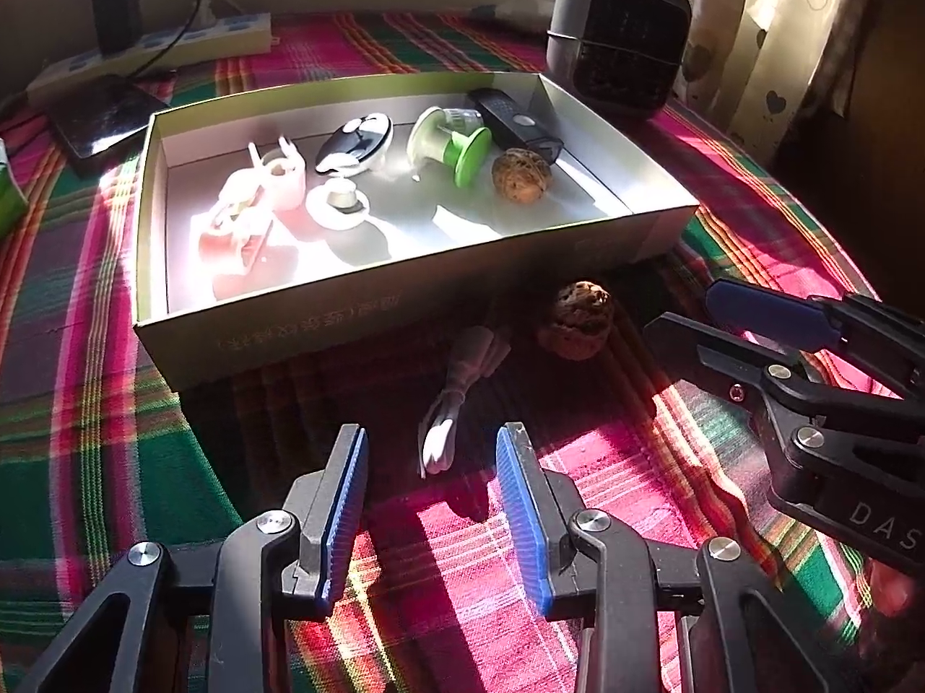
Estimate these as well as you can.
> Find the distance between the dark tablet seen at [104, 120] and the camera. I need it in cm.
The dark tablet seen at [104, 120] sits about 22.3 centimeters away.
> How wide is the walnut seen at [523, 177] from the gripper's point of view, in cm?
I'd say 2.9 centimeters.
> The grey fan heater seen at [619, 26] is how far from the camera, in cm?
Looks like 25.7 centimeters.
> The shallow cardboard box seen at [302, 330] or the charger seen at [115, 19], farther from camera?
The charger is the more distant one.
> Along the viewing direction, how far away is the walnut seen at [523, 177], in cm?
The depth is 20.1 centimeters.
